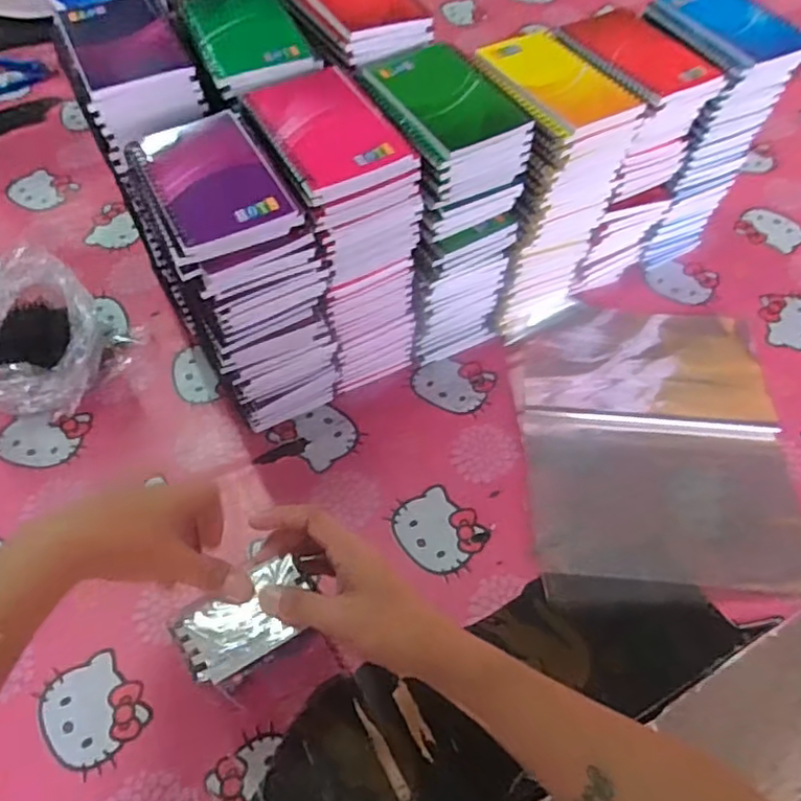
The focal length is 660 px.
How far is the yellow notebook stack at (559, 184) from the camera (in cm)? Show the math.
Endpoints: (536, 30), (559, 311)
Physical size ≈ 28.0 cm
Size in the image = √((559 − 536)² + (311 − 30)²) = 282 px
Distance from the camera = focal length × physical size ÷ size in the image = 660 × 28.0 ÷ 282 = 65.5 cm
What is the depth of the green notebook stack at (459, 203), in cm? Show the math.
Endpoints: (432, 45), (492, 337)
Physical size ≈ 29.3 cm
Size in the image = √((492 − 432)² + (337 − 45)²) = 298 px
Distance from the camera = focal length × physical size ÷ size in the image = 660 × 29.3 ÷ 298 = 64.9 cm
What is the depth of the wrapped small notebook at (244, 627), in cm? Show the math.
Endpoints: (185, 659), (312, 578)
Physical size ≈ 10.1 cm
Size in the image = √((312 − 185)² + (659 − 578)²) = 151 px
Distance from the camera = focal length × physical size ÷ size in the image = 660 × 10.1 ÷ 151 = 44.1 cm
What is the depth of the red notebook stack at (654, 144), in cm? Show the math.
Endpoints: (596, 14), (616, 281)
Physical size ≈ 27.7 cm
Size in the image = √((616 − 596)² + (281 − 14)²) = 268 px
Distance from the camera = focal length × physical size ÷ size in the image = 660 × 27.7 ÷ 268 = 68.2 cm
